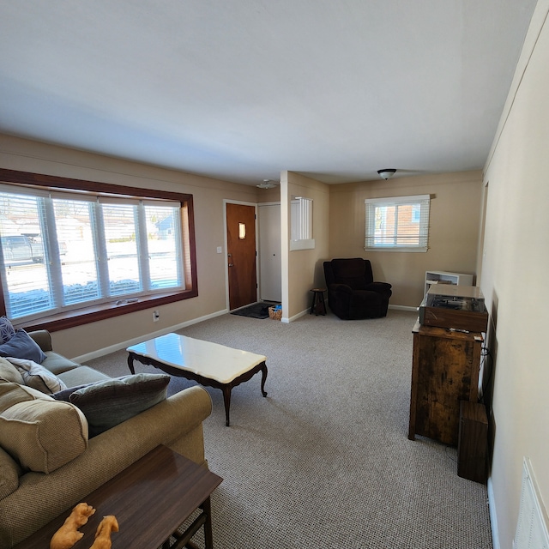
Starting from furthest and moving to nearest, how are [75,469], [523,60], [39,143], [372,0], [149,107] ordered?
[39,143]
[149,107]
[523,60]
[372,0]
[75,469]

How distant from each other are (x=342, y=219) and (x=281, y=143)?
3.07m

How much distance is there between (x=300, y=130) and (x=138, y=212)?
8.40 ft

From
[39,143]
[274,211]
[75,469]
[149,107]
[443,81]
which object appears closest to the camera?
[75,469]

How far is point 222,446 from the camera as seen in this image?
2064 millimetres

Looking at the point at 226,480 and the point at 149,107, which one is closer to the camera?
the point at 226,480

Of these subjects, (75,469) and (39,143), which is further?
(39,143)

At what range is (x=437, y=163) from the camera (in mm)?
4184

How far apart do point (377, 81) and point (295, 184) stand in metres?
2.92

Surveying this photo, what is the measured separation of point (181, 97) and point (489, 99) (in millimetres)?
2200

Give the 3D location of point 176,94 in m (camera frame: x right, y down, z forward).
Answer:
(-0.67, -1.23, 2.05)

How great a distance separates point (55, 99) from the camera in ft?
6.92

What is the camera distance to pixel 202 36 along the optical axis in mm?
1461

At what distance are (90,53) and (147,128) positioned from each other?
1.12m

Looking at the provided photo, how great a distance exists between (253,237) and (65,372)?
14.0 ft

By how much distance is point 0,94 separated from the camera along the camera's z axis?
6.63 feet

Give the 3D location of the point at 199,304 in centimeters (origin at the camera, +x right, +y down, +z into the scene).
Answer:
(-124, 51, 498)

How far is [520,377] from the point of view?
3.81 feet

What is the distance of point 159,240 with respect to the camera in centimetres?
446

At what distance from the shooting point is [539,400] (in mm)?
895

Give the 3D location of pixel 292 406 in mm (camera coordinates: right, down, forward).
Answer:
(155, 1110, 2531)

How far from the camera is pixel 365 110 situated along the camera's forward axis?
92.4 inches

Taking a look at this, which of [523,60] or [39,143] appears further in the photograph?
[39,143]
